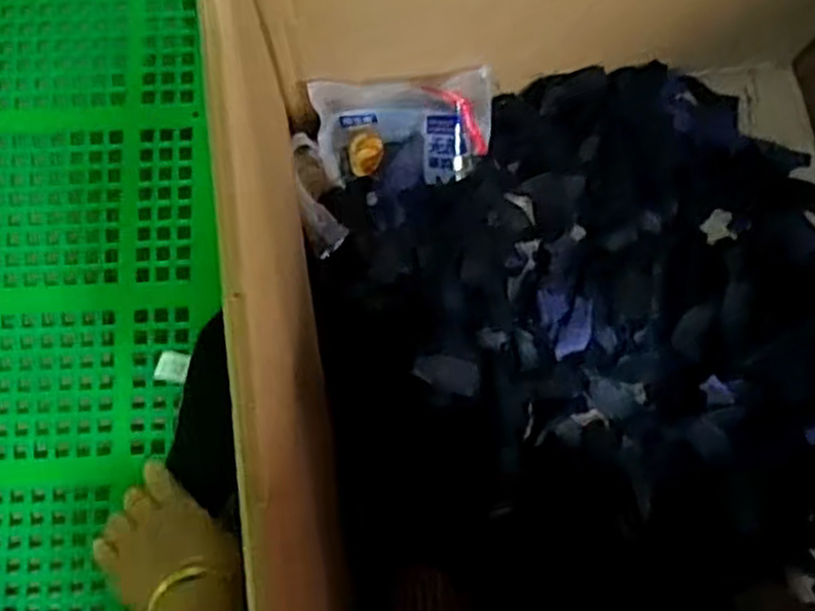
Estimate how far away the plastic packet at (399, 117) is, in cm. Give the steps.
Opposite edges: (316, 138), (491, 123)
Physical size ≈ 14.2 cm
Apparent size = √((491 - 316)² + (138 - 123)²) = 176 px
Focal length ≈ 800 px
Depth = focal length · physical size / apparent size = 800 · 14.2 / 176 = 64.5 cm
